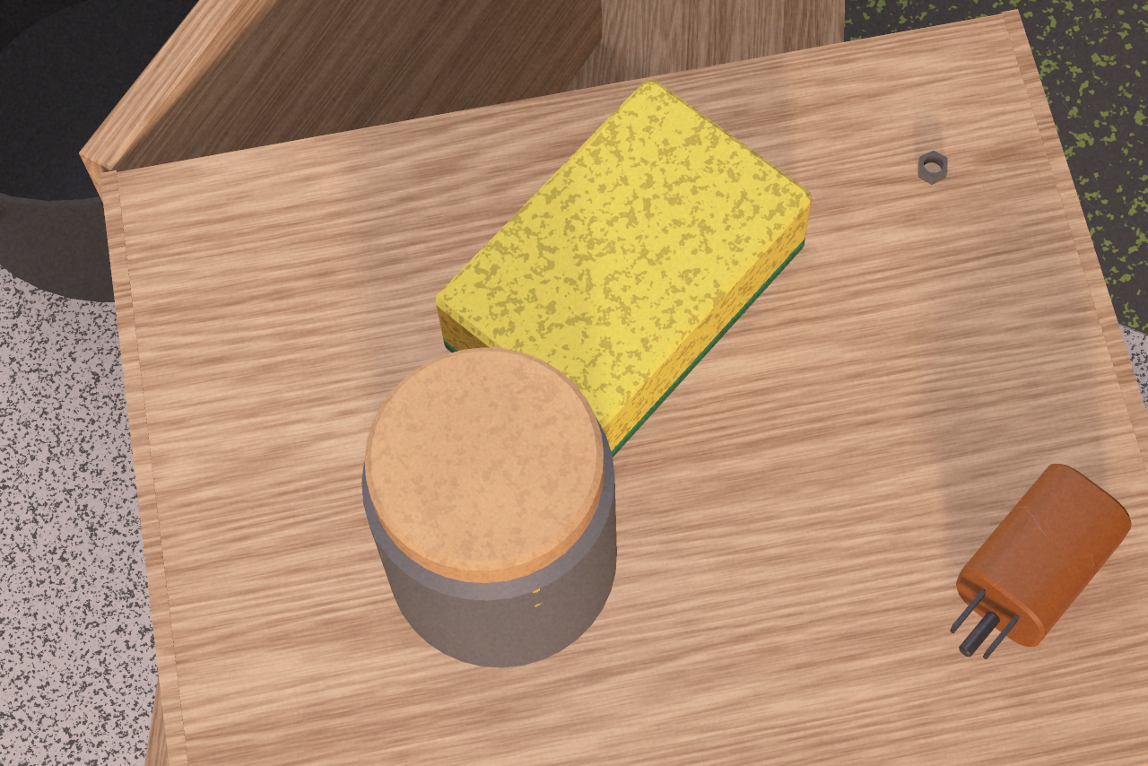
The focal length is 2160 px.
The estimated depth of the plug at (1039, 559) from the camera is 664 mm.
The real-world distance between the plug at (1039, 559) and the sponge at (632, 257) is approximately 161 mm.
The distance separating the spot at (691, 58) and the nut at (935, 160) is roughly 458 mm.
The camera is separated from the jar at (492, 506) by 607 mm.
